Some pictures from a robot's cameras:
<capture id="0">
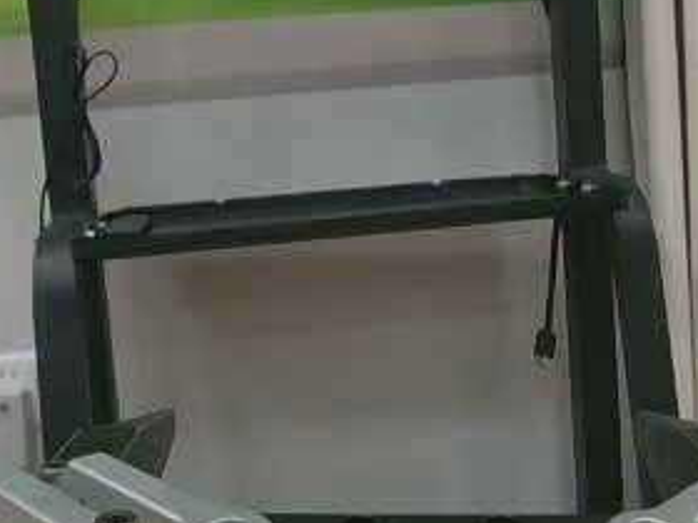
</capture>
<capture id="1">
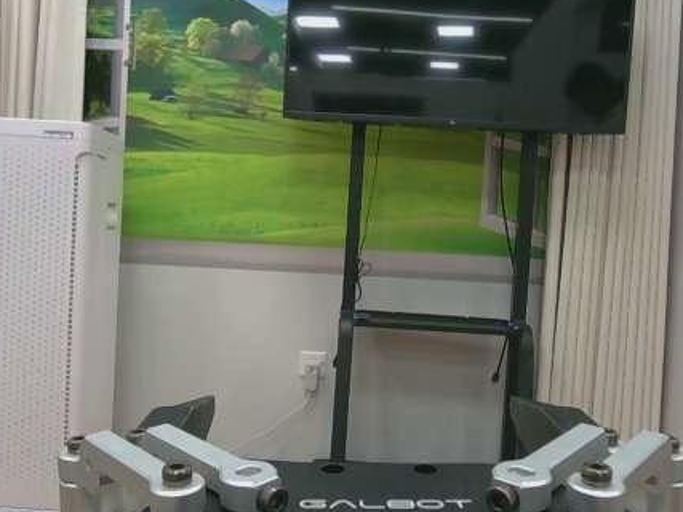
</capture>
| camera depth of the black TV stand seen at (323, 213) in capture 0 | 84 centimetres |
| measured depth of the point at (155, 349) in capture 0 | 111 centimetres |
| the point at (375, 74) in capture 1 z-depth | 176 centimetres |
